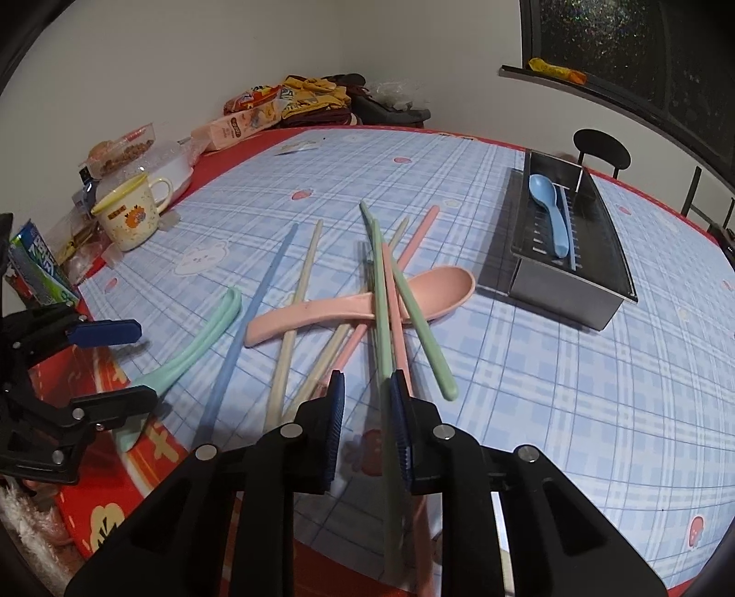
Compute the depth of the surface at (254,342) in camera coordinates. 6.4 inches
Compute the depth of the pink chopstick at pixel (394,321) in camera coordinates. 6.1 inches
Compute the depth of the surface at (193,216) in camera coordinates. 12.7 inches
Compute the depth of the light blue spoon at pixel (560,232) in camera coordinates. 7.9 inches
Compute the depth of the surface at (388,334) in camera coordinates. 5.9 inches
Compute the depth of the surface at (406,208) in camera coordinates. 10.5 inches
